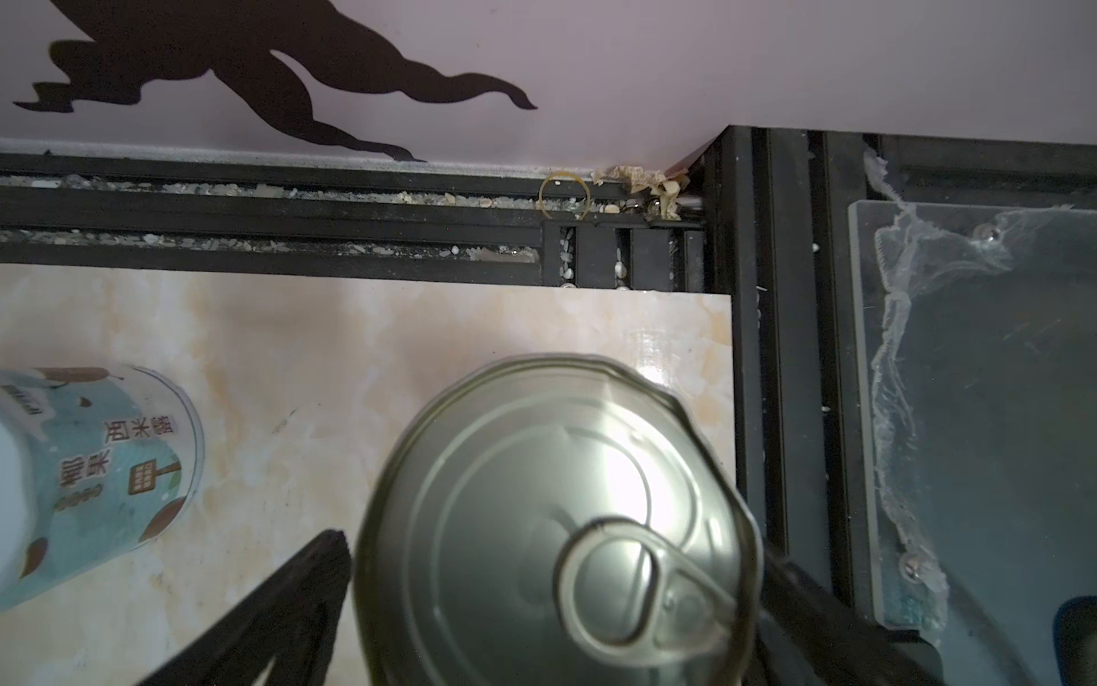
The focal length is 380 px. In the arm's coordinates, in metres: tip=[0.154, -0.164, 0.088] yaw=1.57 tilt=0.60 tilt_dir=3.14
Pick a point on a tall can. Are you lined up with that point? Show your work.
Tall can: at (100, 430)
Spot straight below the gripper: (528, 470)
Gap right in the picture: about -0.145 m
Gap up in the picture: about 0.022 m
Picture right, in the arm's axes = (cos(yaw), sin(yaw)) = (cos(1.57), sin(1.57)) = (0.001, 1.000)
Picture up, in the arm's axes = (-sin(yaw), cos(yaw)) = (-1.000, 0.001)
Move = gap right * picture right + gap up * picture up = -0.145 * (0.001, 1.000) + 0.022 * (-1.000, 0.001) = (-0.022, -0.145) m
New position = tip + move = (0.154, -0.164) + (-0.022, -0.145) = (0.132, -0.309) m
Length of the move = sqrt((-0.022)^2 + (-0.145)^2) = 0.147 m
Lined up (within 0.02 m)? 0.147 >= 0.02, so no
